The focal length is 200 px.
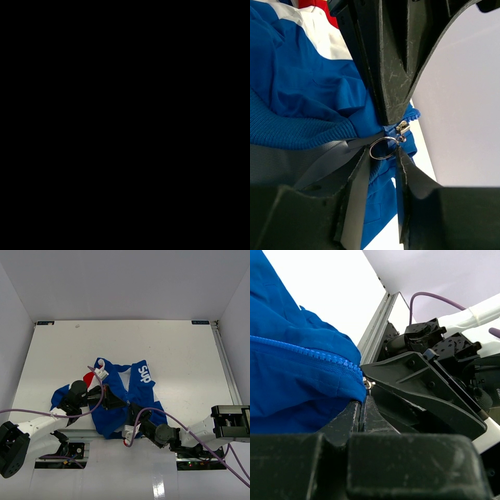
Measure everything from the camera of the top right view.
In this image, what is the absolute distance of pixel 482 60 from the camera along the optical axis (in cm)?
65.4

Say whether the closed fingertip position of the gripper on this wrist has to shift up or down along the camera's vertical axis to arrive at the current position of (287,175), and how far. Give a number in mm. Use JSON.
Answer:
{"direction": "down", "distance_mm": 31}

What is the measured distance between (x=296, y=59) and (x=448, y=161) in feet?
2.15

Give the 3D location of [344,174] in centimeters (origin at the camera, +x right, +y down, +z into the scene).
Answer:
(-1.3, 2.2, 9.1)

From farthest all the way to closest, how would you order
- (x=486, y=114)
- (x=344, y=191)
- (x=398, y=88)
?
(x=486, y=114)
(x=398, y=88)
(x=344, y=191)

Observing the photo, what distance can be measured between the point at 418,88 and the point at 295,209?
2.522 feet

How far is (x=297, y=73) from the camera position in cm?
24.0

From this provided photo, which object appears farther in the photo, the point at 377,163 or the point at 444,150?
the point at 444,150

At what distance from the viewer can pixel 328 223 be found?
5.8 centimetres

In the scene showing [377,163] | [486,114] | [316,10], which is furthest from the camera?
[486,114]

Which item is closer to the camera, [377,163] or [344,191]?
[344,191]

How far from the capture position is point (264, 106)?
0.14 m

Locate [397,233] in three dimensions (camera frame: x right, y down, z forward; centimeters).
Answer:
(4.6, 21.8, 40.2)

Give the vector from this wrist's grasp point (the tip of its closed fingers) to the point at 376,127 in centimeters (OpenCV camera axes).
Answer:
(-0.4, -1.7, -1.6)

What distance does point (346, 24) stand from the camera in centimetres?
13.0

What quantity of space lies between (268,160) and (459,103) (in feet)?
2.14

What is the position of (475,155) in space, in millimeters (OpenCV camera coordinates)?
(358, 108, 695)

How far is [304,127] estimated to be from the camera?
133 millimetres

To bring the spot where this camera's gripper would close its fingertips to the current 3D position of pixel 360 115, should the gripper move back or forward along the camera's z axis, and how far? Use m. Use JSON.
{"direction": "back", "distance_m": 0.025}

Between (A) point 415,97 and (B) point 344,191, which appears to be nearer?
(B) point 344,191

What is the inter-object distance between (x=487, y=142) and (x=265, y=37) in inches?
27.82

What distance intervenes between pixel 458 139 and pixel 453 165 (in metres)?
0.10

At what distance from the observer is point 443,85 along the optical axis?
2.379 ft

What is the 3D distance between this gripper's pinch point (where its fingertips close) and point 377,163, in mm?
11

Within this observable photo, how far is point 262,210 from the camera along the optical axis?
1.28 inches

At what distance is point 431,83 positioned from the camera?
0.75 metres

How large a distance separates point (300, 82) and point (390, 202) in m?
0.20
